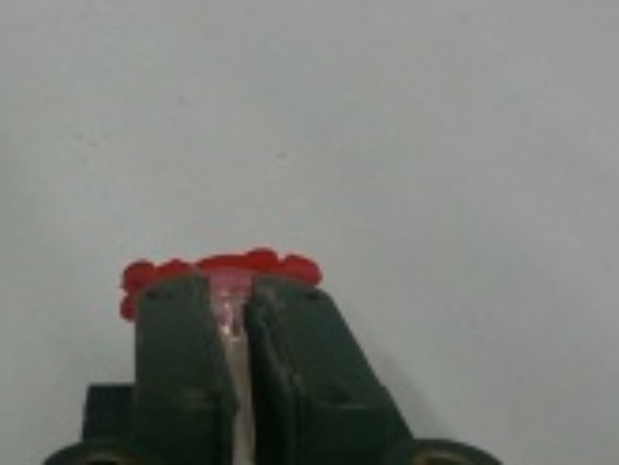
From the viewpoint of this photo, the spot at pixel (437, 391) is 140 mm away.
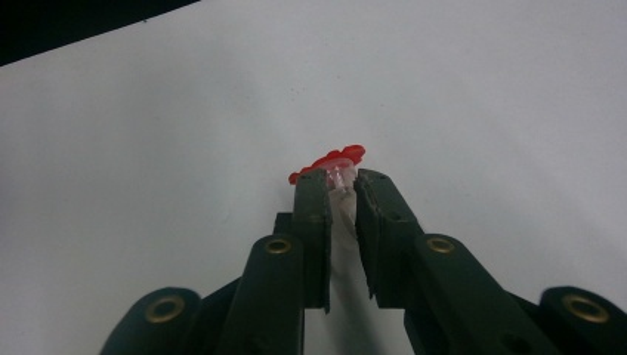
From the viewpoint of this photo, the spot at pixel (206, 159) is 140 mm away.
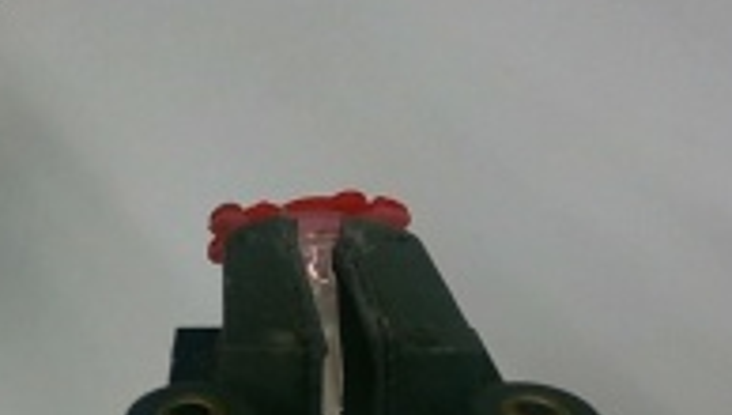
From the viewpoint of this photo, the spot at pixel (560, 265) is 283 mm away.
